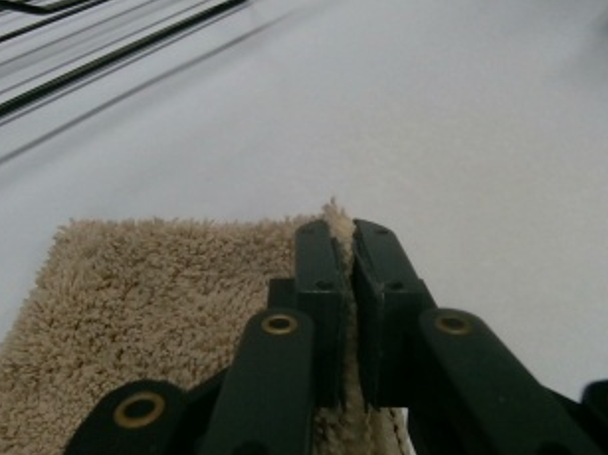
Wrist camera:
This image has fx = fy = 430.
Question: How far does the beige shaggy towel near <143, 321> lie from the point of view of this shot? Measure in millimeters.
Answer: Roughly 139 mm.

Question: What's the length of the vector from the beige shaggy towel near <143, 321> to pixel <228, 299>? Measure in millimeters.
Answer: Roughly 29 mm.

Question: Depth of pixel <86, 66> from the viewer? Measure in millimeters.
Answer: Roughly 212 mm.

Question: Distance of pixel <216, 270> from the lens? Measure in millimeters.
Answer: Roughly 157 mm.

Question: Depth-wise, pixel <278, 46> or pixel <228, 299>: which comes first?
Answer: Pixel <228, 299>.

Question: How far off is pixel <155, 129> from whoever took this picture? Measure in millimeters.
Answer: Roughly 200 mm.

